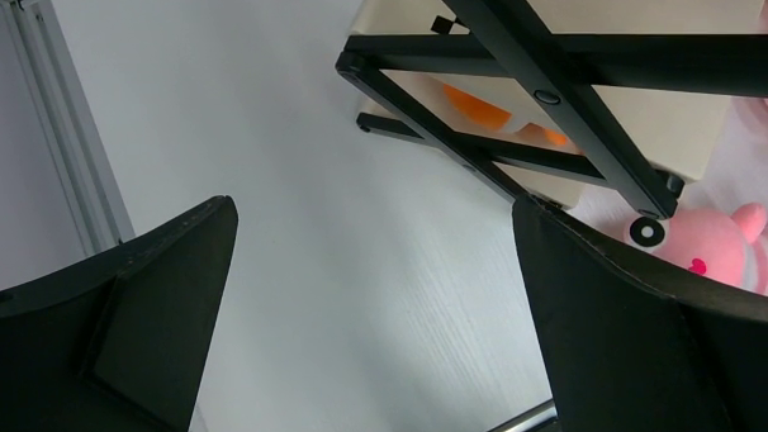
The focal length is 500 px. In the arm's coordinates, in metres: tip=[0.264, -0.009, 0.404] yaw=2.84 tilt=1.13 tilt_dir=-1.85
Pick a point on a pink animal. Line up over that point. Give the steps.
Pink animal: pixel (721, 246)
Spot straight below the gripper: (392, 255)
Error right in the picture ≈ 0.292 m
Error up in the picture ≈ 0.005 m
Picture right, in the arm's axes = (cos(yaw), sin(yaw)) = (cos(2.84), sin(2.84)) = (-0.955, 0.297)
Picture up, in the arm's axes = (-sin(yaw), cos(yaw)) = (-0.297, -0.955)
Move = error right × picture right + error up × picture up = 0.292 × (-0.955, 0.297) + 0.005 × (-0.297, -0.955) = (-0.280, 0.082) m
Goal = tip + move = (0.264, -0.009) + (-0.280, 0.082) = (-0.016, 0.073) m
Length of the move = √((-0.280)² + 0.082²) = 0.292 m
Lined up already (within 0.02 m)? 0.292 ≥ 0.02, so no
